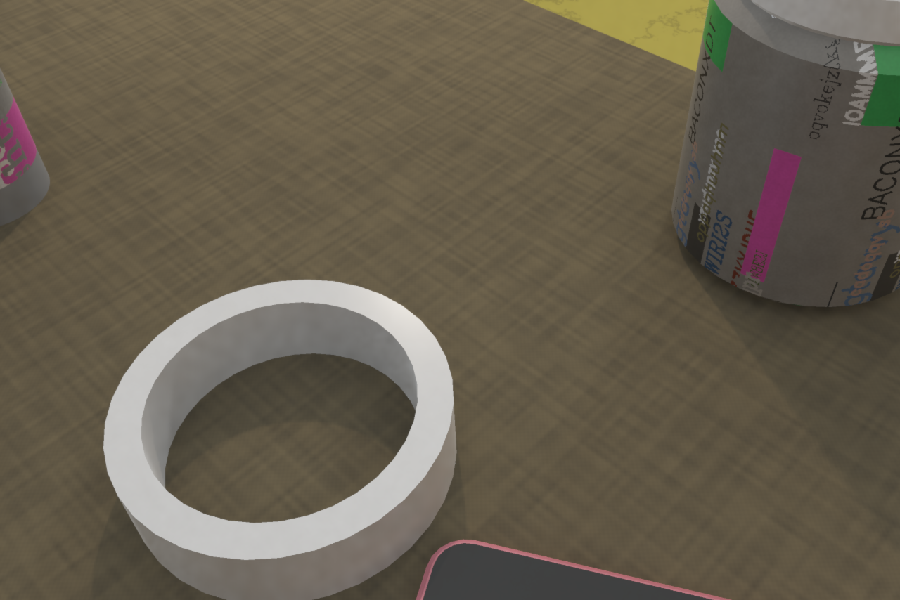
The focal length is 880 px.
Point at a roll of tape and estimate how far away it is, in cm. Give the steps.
Location: (320, 537)
Opposite edges: (104, 451), (455, 430)
Size in the image = √((455 − 104)² + (451 − 430)²) = 352 px
True size ≈ 9.3 cm
Distance = focal length × true size ÷ size in the image = 880 × 9.3 ÷ 352 = 23.3 cm
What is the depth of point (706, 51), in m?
0.266
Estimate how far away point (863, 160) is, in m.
0.245
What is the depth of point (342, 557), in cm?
22.0
